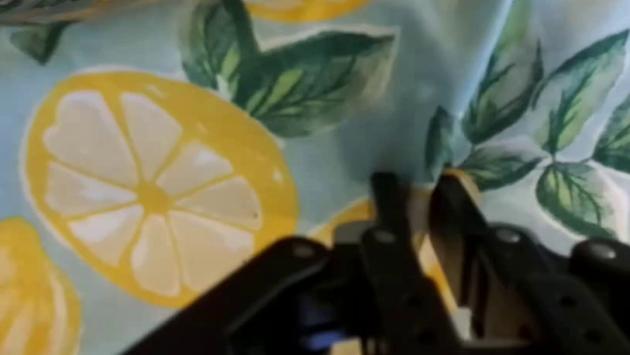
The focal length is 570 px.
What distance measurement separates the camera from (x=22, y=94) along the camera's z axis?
0.156 m

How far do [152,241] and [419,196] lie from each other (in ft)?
0.265

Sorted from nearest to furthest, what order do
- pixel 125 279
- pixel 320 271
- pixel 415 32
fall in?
pixel 320 271 < pixel 415 32 < pixel 125 279

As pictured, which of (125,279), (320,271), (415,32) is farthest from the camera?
(125,279)

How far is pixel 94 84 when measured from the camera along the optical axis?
15.6 cm

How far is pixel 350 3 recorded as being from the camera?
154 mm

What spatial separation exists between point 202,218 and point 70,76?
0.054m

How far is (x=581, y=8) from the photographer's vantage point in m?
0.153

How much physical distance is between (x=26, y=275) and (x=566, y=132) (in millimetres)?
167

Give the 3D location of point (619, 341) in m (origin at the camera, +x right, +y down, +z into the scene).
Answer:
(0.046, 0.025, 0.088)

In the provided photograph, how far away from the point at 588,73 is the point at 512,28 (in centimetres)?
2.6

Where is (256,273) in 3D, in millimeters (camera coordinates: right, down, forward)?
(-11, 19, 113)

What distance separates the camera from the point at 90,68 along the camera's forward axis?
155 mm

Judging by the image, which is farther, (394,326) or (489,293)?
(489,293)

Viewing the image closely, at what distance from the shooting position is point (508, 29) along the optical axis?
156 mm

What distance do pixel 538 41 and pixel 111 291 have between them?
0.481ft

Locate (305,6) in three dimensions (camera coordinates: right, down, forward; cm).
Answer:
(-0.3, -4.7, 15.4)

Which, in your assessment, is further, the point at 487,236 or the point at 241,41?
the point at 241,41

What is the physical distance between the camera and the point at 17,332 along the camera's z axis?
0.181 m

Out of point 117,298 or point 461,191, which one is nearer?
point 461,191

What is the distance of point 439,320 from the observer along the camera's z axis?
9.3cm

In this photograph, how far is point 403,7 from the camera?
15.3cm

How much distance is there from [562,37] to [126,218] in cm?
13.6
